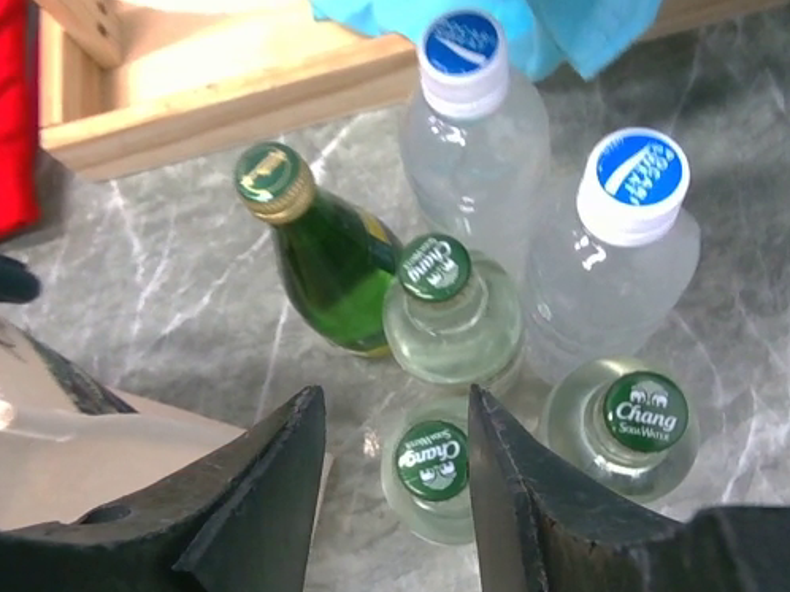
Would the navy label near (636, 167) need a longer hook than the beverage near (337, 254) to pull it in to the camera?
A: yes
B: no
Answer: B
If this photo were rotated 360 degrees, which side would the teal cloth near (573, 5) be on, right or left?
A: right
B: left
Answer: A
Which of the navy label near (636, 167) or the beverage near (337, 254) would a ball rolled straight from the camera at constant speed hit first, if aimed at each in turn?
A: the beverage
B: the navy label
Answer: B
Which of the green cap near (432, 464) or the navy label near (636, 167) could be slid right, as the camera sees it, without getting any closer to the other?
A: the navy label
B: the green cap
Answer: A
